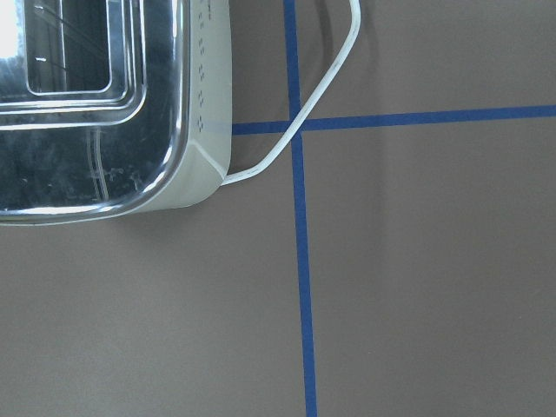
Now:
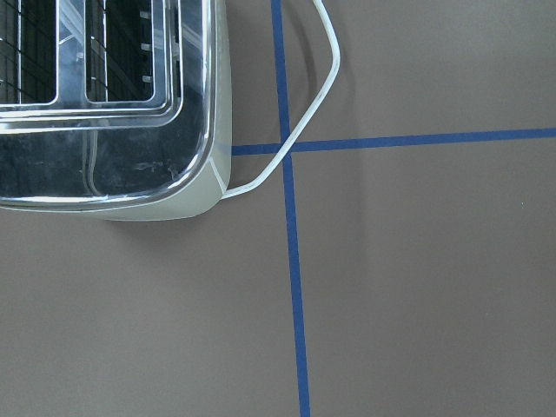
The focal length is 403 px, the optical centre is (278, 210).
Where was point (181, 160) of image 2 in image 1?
[145, 165]
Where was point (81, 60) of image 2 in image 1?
[20, 38]
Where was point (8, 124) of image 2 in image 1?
out of view
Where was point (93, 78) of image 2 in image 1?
[40, 59]
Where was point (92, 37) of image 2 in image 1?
[39, 7]
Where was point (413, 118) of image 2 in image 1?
[446, 90]
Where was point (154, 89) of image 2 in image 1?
[110, 74]
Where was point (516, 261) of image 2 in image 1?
out of view
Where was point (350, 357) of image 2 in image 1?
[362, 359]
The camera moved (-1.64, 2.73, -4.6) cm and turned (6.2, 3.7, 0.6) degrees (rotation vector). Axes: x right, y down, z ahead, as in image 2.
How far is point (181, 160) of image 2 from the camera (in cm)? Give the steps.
In image 1: (145, 165)
Lens distortion: small
Without the rotation = (145, 165) rotated by (-6.2, -3.7, -0.6) degrees = (116, 210)
Parallax in x = 116 - 181 = -65 px
Pixels from centre = 116 - 278 = -162 px
Depth = (focal length * move right - pixels from centre * move ahead) / parallax = (403 * (-1.64) - (-162) * (-4.6)) / (-65) = (-660.92 - 745.2) / (-65) = -1406.12 / (-65) = 21.6 cm
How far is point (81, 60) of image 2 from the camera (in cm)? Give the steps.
In image 1: (20, 38)
Lens distortion: small
Without the rotation = (20, 38) rotated by (-6.2, -3.7, -0.6) degrees = (-9, 84)
Parallax in x = -9 - 81 = -90 px
Pixels from centre = -9 - 278 = -287 px
Depth = (focal length * move right - pixels from centre * move ahead) / parallax = (403 * (-1.64) - (-287) * (-4.6)) / (-90) = (-660.92 - 1320.2) / (-90) = -1981.12 / (-90) = 22.0 cm
